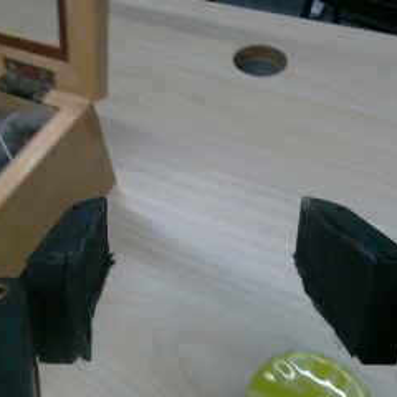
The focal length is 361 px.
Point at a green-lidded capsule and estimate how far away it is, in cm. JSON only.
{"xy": [305, 374], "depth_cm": 15.0}
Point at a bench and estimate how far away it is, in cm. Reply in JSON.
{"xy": [320, 166], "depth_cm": 25.8}
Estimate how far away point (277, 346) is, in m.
0.190
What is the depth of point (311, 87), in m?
0.308
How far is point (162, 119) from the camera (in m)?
0.295
